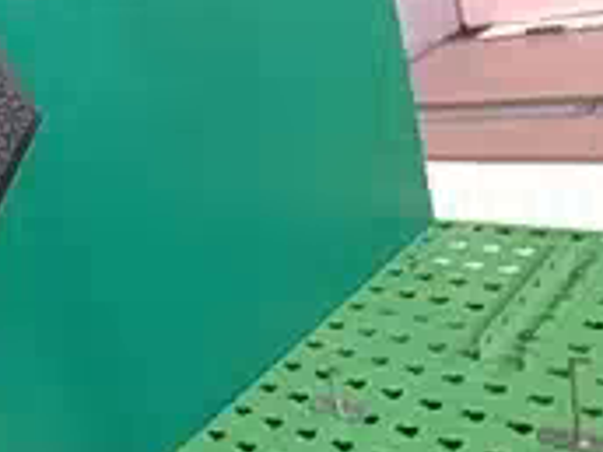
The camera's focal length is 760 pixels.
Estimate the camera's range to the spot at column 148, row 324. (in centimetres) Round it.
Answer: Somewhere near 84 cm.
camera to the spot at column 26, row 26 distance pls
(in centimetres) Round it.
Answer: 71 cm from the camera.
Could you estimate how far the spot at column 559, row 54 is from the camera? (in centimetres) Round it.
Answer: Maybe 228 cm.
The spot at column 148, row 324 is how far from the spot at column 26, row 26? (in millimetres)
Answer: 343 mm or so.
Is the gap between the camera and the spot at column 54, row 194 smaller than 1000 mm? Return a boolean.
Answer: True
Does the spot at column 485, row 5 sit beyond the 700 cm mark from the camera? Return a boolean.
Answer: False
